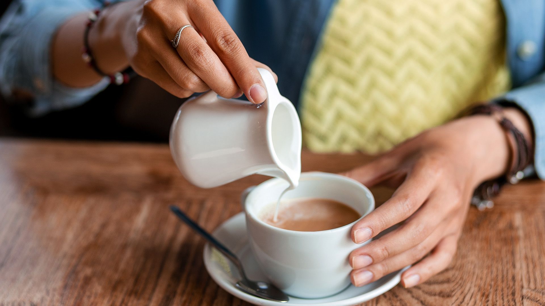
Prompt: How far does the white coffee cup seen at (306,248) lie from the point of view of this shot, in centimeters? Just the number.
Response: 41.8

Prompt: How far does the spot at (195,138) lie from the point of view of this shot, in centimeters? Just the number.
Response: 42.4

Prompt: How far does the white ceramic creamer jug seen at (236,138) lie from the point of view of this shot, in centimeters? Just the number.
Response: 41.0

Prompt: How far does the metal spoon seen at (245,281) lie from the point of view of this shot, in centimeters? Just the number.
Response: 45.3

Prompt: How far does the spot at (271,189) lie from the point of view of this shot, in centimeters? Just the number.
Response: 48.7

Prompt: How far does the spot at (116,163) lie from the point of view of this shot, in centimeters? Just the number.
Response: 65.7

